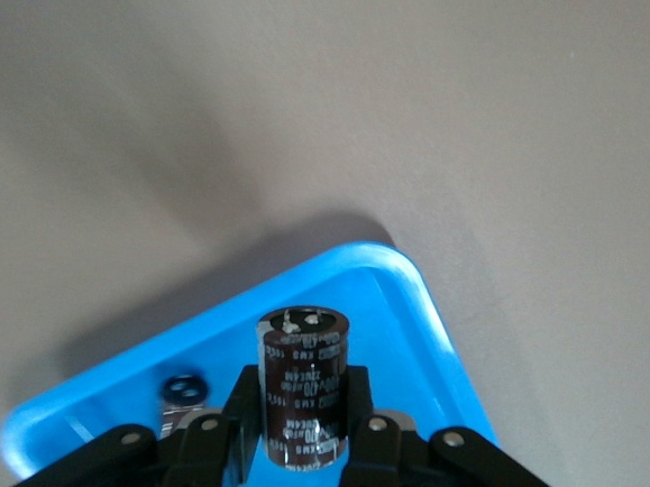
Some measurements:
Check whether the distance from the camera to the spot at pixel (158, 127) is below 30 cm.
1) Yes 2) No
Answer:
1
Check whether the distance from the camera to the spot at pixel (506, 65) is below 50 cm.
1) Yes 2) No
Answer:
1
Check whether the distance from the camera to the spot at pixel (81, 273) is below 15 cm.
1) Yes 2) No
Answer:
2
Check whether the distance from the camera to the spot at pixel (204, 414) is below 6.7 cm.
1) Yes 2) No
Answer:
2
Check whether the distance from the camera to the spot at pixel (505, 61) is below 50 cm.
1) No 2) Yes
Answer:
2
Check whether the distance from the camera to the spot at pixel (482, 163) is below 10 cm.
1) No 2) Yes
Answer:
1
